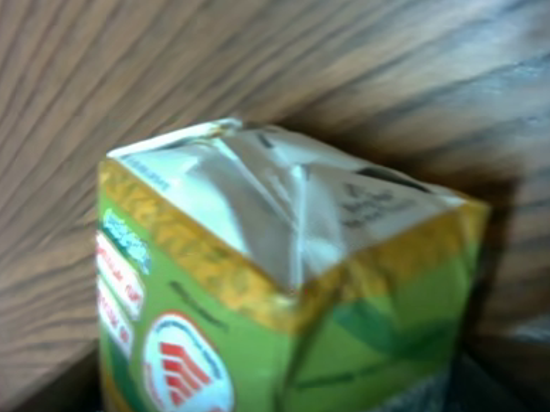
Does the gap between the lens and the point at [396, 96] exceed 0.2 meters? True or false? False.
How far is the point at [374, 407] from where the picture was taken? Around 0.068 meters.
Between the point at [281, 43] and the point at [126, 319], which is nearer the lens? The point at [126, 319].
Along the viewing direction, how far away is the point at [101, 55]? Around 0.133 meters.
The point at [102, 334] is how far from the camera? Around 0.082 meters.
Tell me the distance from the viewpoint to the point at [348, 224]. Around 0.065 meters.
